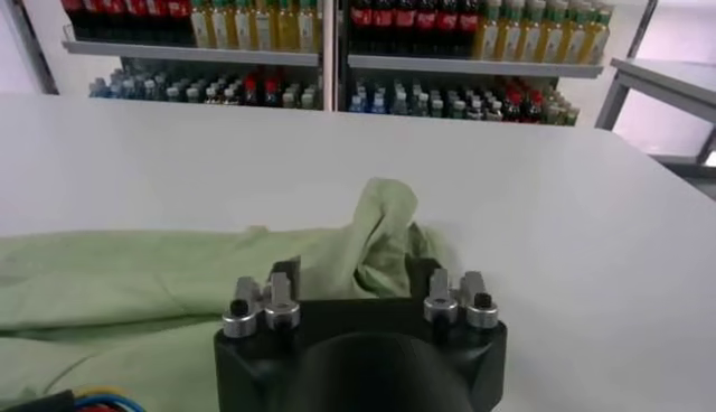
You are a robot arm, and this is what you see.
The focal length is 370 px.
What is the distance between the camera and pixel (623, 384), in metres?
0.211 m

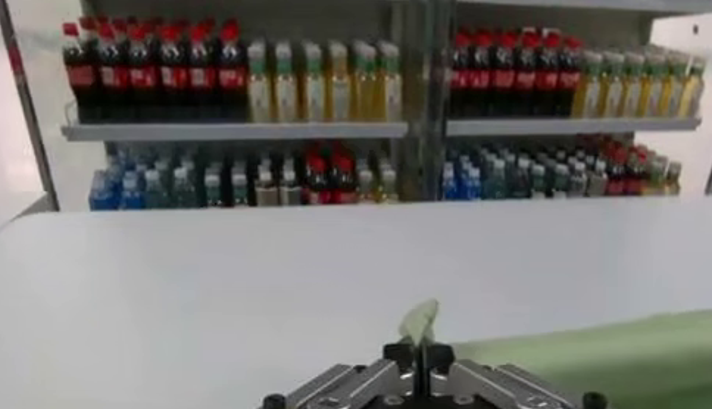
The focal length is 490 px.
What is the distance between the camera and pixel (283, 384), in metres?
0.321 m

